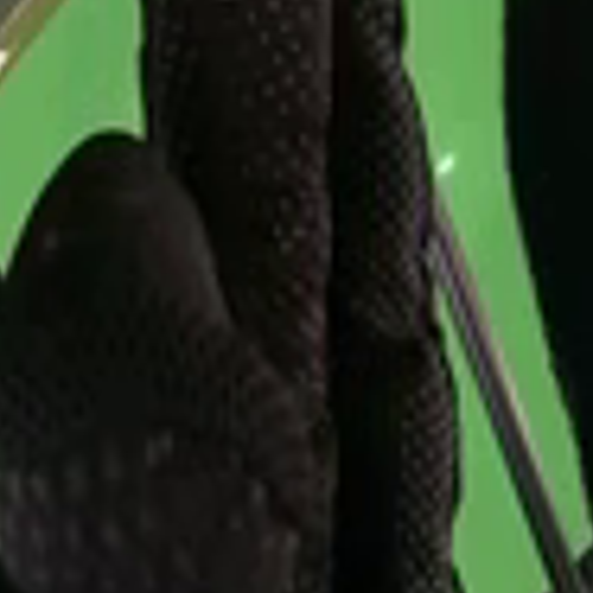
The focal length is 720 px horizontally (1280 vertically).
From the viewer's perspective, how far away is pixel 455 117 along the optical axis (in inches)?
52.57

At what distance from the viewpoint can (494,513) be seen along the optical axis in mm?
1391

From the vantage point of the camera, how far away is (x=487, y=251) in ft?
4.495

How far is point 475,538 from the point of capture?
54.62 inches

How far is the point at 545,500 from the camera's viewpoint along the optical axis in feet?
1.802

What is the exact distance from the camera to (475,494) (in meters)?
1.380

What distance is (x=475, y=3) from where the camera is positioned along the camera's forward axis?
52.21 inches
